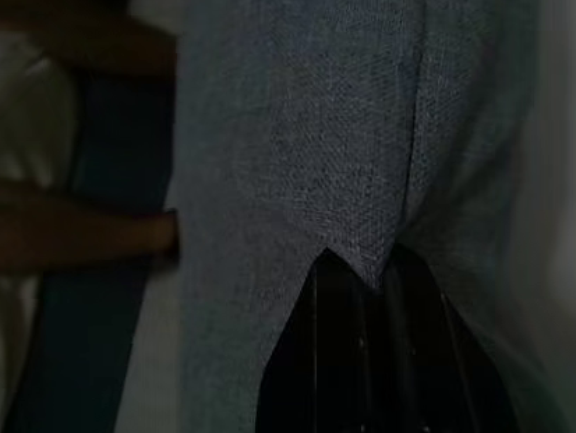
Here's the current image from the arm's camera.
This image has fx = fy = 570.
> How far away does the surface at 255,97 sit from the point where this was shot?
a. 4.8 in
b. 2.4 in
a. 4.8 in
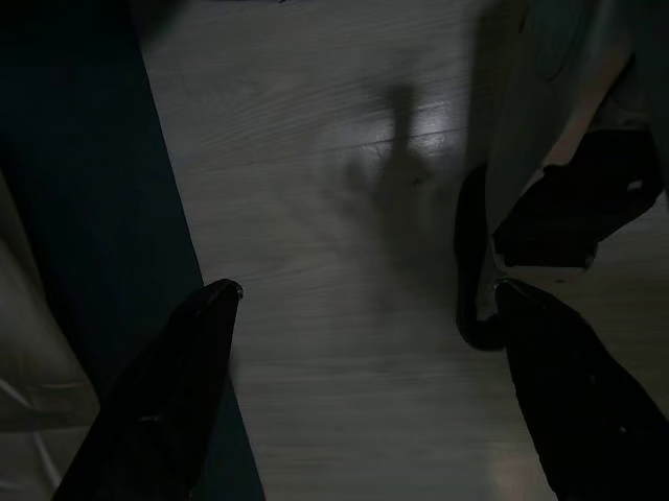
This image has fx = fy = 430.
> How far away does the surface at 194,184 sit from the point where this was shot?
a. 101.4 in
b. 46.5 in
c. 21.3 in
c. 21.3 in
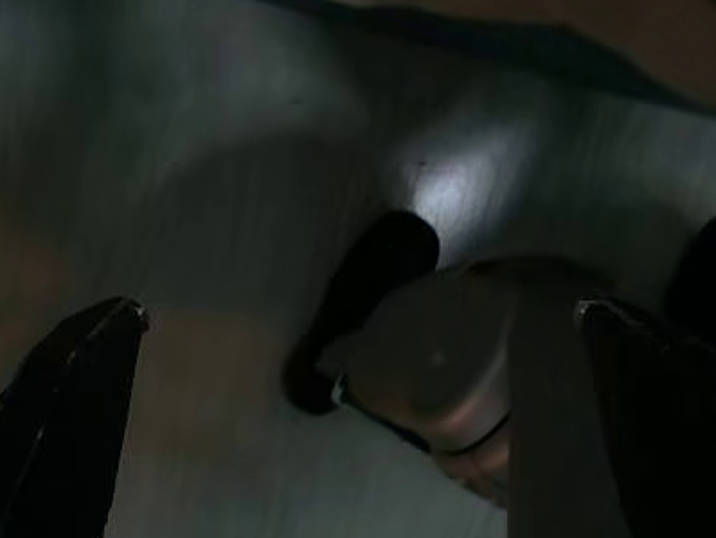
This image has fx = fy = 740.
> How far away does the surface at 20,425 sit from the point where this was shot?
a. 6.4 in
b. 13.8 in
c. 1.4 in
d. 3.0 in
d. 3.0 in
